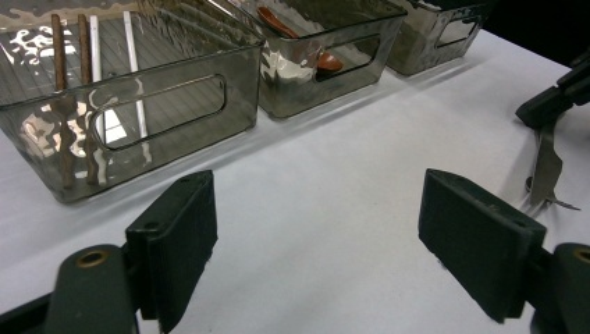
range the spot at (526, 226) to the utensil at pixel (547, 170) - 28.2 cm
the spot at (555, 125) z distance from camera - 33.4 cm
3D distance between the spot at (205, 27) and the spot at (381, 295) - 25.6 cm
